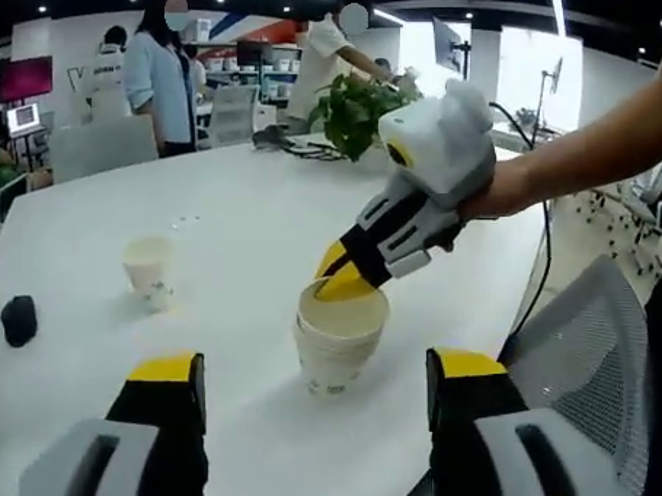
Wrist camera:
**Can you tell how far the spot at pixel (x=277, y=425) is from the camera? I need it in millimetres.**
260 millimetres

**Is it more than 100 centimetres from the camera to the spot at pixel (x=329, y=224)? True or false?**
false

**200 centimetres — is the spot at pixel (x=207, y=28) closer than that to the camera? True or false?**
false

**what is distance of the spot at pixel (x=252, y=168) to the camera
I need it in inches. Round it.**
38 inches

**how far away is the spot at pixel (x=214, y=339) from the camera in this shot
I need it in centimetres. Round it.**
35 centimetres

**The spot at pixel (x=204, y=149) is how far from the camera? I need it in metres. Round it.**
2.29 metres

